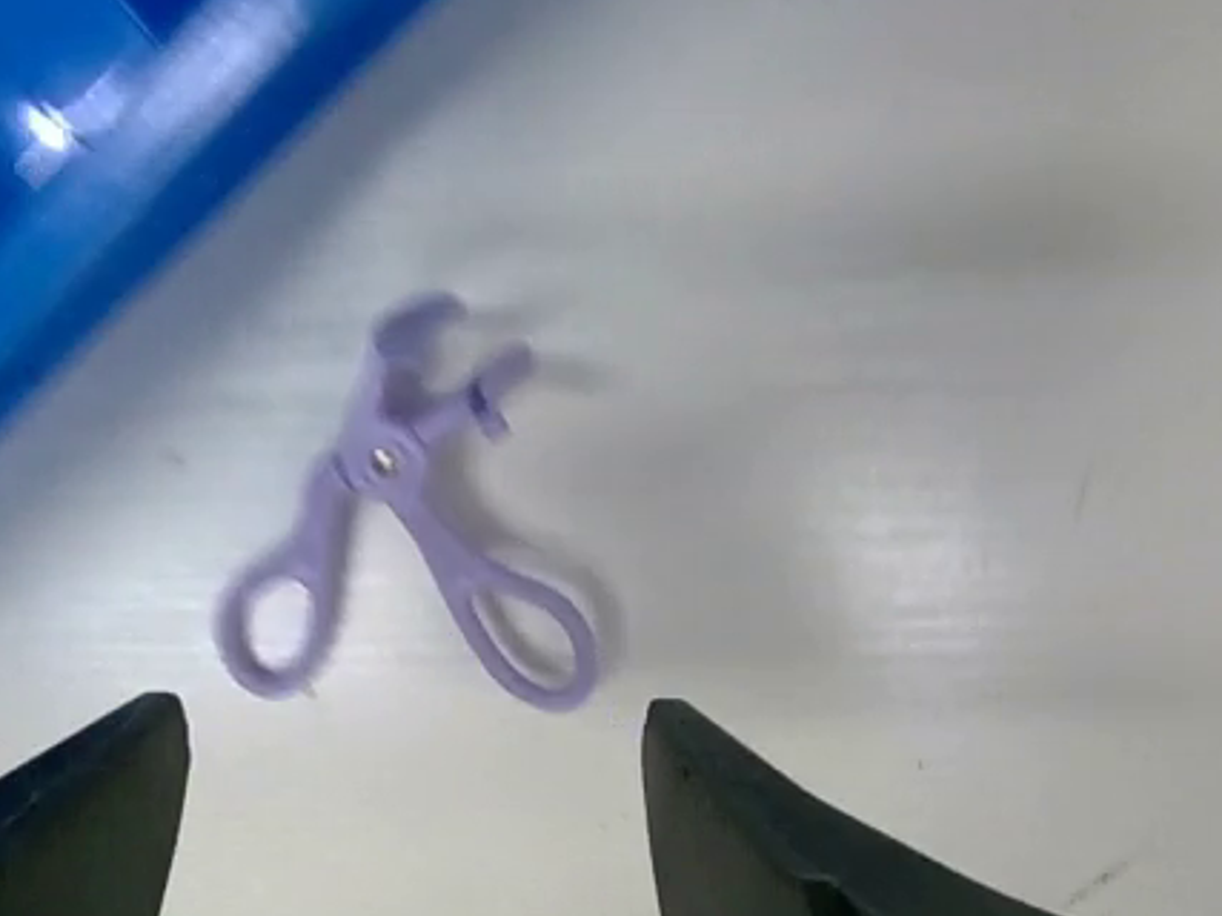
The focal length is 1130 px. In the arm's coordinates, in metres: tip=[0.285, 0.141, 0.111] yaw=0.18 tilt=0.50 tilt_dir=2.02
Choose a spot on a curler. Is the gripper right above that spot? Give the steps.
Curler: at (407, 516)
Going straight down, the gripper lands at: (497, 499)
Offset right in the image ≈ -0.018 m
Offset up in the image ≈ -0.002 m
Image right, in the arm's axes = (cos(yaw), sin(yaw)) = (cos(0.18), sin(0.18)) = (0.984, 0.179)
Image up, in the arm's axes = (-sin(yaw), cos(yaw)) = (-0.179, 0.984)
Move = offset right · image right + offset up · image up = -0.018 · (0.984, 0.179) + (-0.002) · (-0.179, 0.984) = (-0.017, -0.005) m
Target = tip + move = (0.285, 0.141) + (-0.017, -0.005) = (0.268, 0.136) m
Distance to move = √((-0.017)² + (-0.005)²) = 0.018 m
Lined up (within 0.02 m)? 0.018 < 0.02, so yes
